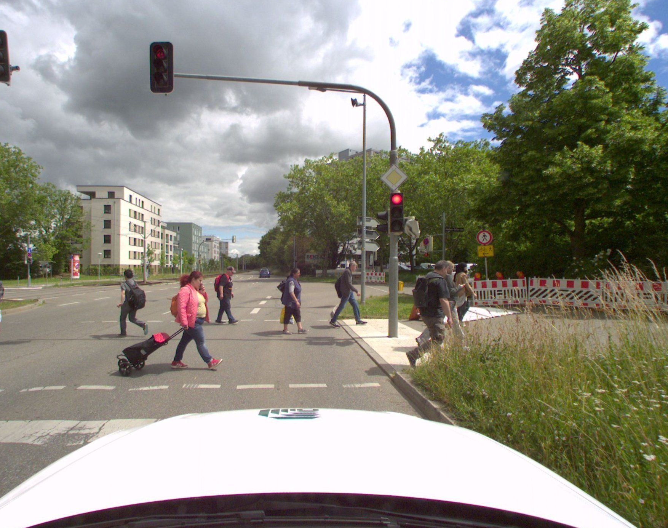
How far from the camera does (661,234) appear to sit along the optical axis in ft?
55.7

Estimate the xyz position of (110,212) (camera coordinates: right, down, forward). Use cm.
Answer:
(-4338, -981, 6599)

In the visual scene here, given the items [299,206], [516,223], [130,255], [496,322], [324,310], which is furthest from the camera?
[130,255]

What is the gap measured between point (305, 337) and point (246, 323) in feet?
8.76

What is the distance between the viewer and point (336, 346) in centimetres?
733

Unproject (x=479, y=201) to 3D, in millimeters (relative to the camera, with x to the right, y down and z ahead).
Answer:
(5995, -2617, 16780)

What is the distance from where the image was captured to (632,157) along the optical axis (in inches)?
600

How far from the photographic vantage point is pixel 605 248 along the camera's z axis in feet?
56.7

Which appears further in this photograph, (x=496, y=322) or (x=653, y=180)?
(x=653, y=180)

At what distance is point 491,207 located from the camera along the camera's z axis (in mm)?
16493

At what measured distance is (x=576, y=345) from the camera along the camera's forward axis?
149 inches

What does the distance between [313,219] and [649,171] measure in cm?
3386

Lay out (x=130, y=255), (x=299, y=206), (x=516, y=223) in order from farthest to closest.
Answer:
(x=130, y=255) → (x=299, y=206) → (x=516, y=223)

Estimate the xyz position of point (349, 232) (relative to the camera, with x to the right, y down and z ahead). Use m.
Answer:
(1.45, -3.83, 46.12)

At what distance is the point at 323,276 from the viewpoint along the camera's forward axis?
46281 mm

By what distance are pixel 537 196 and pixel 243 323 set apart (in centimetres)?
1497

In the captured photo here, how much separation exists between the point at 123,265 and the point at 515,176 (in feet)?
234

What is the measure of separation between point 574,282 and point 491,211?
406cm

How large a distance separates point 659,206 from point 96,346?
56.6 ft

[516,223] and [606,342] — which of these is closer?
[606,342]

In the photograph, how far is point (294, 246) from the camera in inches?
2270

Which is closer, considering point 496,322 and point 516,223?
point 496,322

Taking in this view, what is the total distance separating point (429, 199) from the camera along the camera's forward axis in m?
36.4
